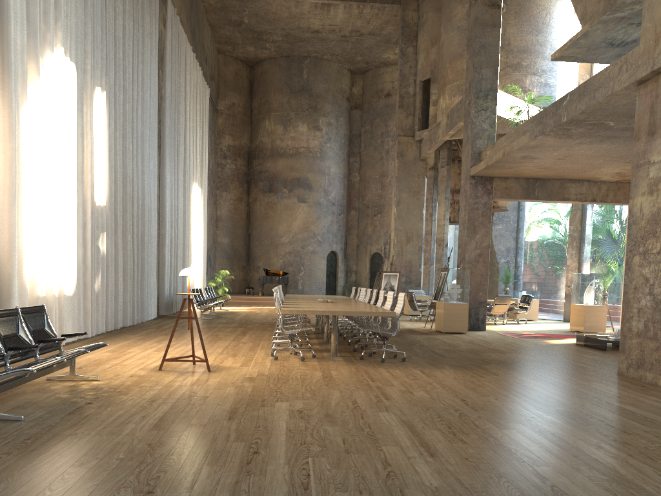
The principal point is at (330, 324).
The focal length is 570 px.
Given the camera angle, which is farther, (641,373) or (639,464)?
(641,373)

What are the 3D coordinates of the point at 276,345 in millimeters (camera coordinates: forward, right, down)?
(10096, -959, 364)

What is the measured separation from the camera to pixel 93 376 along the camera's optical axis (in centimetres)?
655

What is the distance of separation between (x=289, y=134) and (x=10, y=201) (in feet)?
69.7

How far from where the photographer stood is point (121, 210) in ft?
37.6

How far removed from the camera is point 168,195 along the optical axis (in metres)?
15.8

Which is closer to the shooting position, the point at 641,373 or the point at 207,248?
the point at 641,373

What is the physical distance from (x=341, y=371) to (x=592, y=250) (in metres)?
29.4

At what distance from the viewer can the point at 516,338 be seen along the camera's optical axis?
12.7 metres

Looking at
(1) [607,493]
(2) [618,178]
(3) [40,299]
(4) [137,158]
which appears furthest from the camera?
(2) [618,178]

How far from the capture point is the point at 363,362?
8.25 metres

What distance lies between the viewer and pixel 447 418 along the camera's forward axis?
500cm

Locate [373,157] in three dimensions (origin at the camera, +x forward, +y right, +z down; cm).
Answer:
(2803, 212, -827)

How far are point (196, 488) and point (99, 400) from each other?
255 centimetres

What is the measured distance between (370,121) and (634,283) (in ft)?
74.8

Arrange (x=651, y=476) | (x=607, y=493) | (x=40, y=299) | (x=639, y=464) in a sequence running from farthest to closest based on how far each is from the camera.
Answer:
(x=40, y=299) > (x=639, y=464) > (x=651, y=476) > (x=607, y=493)

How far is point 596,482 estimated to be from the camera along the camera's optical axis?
347cm

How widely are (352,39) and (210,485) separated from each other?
2509 cm

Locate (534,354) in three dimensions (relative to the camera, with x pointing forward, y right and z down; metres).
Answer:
(9.76, 3.52, 0.52)

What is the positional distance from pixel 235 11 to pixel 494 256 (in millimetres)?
13851

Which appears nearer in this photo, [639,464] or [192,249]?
[639,464]

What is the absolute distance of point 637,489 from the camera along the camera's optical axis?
11.0 feet

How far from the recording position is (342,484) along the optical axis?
10.8 feet
